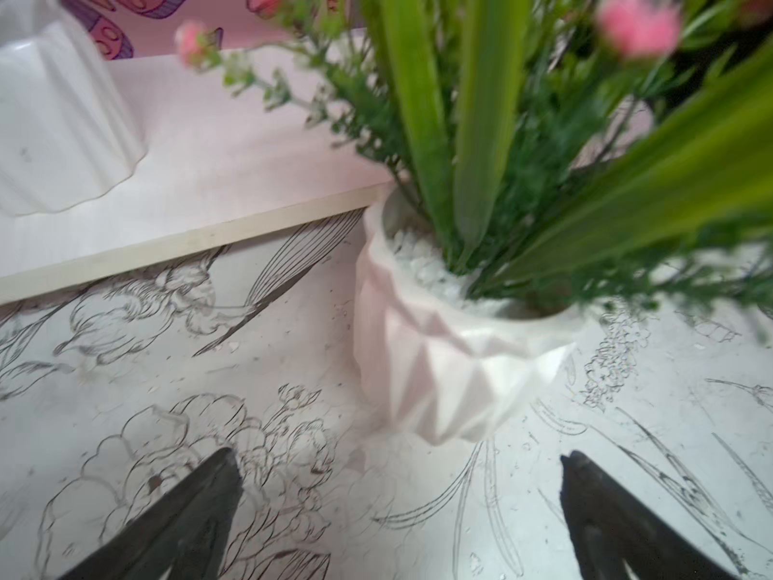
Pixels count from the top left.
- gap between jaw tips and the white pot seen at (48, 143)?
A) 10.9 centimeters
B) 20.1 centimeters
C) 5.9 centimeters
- B
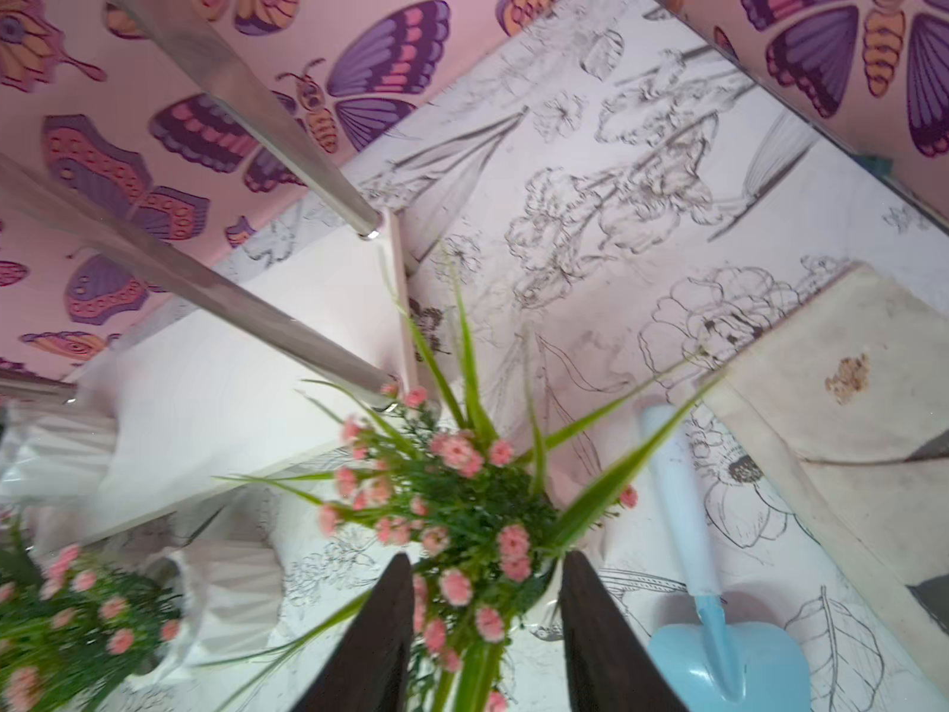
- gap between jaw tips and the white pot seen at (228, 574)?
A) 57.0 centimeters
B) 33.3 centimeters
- B
